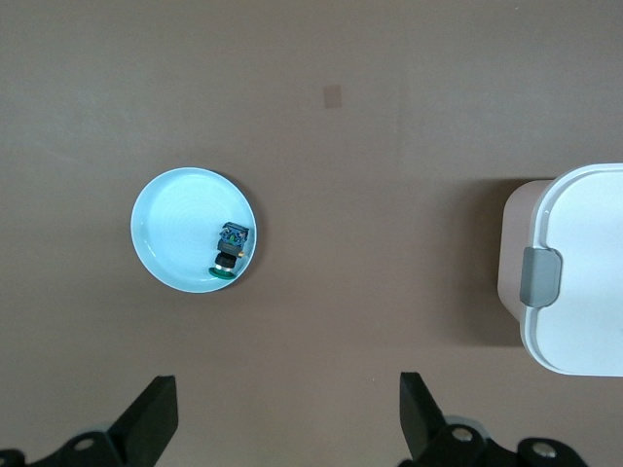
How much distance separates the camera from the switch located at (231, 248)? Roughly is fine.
Depth: 532 mm.
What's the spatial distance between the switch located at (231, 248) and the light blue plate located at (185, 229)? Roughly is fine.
roughly 86 mm
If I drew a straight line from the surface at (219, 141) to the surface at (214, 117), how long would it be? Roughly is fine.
Around 34 mm, point to point.
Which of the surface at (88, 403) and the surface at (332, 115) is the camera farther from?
The surface at (88, 403).
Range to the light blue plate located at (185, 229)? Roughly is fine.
Estimated at 562 mm.
